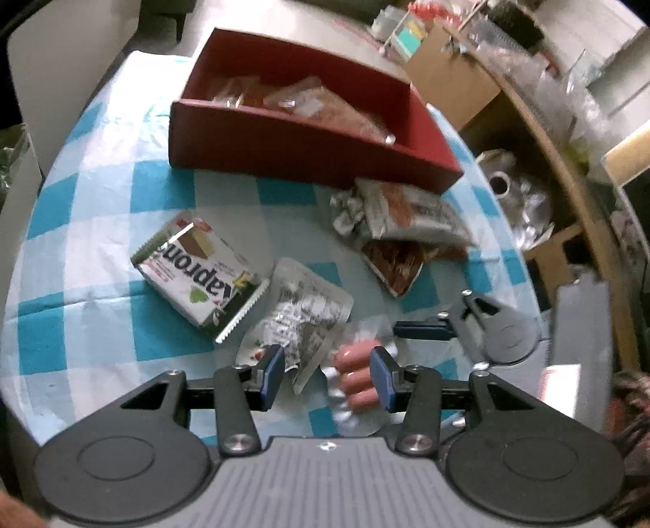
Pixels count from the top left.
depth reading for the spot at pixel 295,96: 0.29 m
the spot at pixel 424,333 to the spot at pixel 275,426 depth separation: 0.04 m
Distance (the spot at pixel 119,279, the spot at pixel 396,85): 0.40 m
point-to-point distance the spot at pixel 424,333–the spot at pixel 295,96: 0.28 m
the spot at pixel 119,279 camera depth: 0.17 m
